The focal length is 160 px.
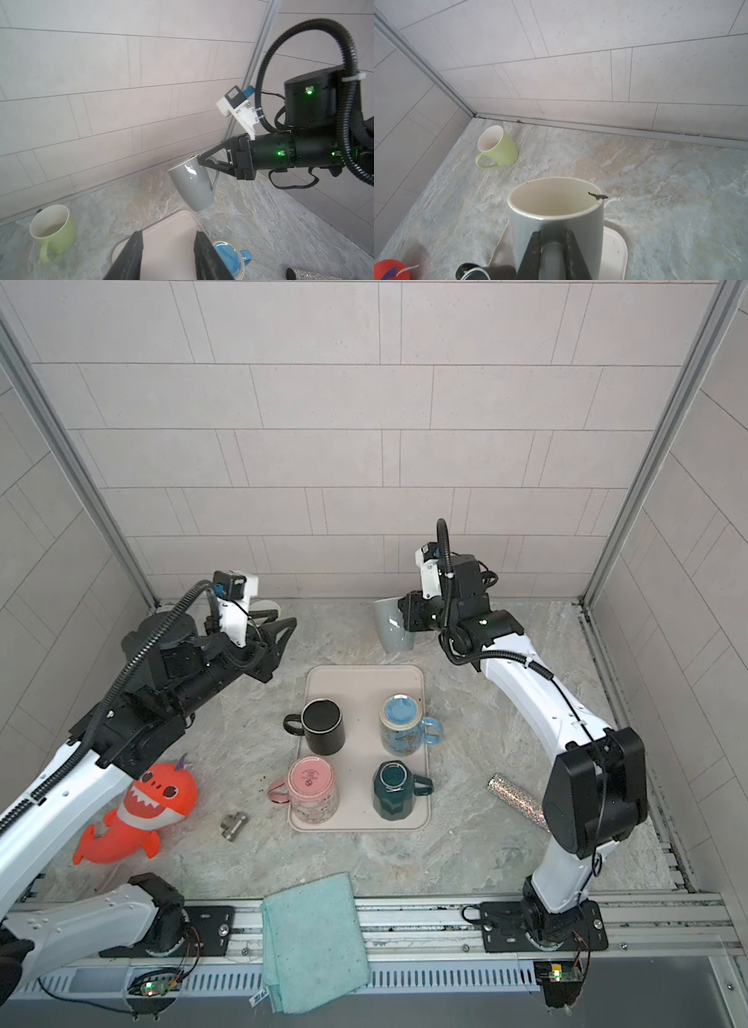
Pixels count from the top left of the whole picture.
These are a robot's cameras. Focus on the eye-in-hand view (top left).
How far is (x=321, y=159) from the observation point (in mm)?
242

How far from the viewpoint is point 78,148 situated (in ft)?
1.548

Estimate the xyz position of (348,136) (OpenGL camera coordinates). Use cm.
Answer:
(19.1, 0.3, -21.4)

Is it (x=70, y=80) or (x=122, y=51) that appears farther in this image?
(x=122, y=51)

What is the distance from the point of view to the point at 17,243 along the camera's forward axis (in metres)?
0.360

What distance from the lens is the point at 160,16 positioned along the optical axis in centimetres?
45.1

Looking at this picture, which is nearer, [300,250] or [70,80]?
[70,80]

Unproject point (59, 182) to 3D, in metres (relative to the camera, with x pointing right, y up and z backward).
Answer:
(-0.439, -0.135, -0.479)

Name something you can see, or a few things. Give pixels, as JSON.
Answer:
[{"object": "light green mug", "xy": [55, 230]}]

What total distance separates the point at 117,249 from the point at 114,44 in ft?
1.723

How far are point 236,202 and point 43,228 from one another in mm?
613

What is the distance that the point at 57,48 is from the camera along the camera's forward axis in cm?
33.9

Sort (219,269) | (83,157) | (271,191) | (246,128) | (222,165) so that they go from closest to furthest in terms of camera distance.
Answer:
(219,269) < (246,128) < (222,165) < (83,157) < (271,191)

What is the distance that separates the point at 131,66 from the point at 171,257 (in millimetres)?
528

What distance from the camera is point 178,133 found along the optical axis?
0.721m

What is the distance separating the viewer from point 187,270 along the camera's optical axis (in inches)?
15.76

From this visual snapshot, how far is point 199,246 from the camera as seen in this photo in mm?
78

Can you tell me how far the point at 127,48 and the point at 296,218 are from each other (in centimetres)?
77.5
